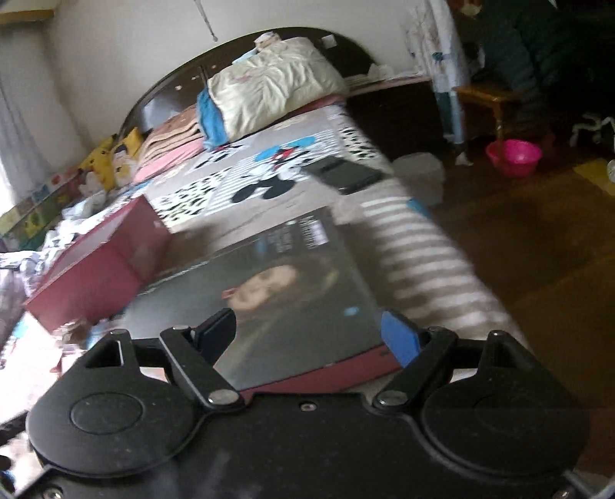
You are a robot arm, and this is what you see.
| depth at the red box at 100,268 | 332 millimetres |
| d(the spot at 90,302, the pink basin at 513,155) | 1654 millimetres |
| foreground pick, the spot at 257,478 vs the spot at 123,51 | the spot at 257,478 |
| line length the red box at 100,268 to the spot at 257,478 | 416 millimetres |
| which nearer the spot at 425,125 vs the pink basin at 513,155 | the pink basin at 513,155 |
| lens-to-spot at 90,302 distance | 347 millimetres |
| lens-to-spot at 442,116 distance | 1405 millimetres |
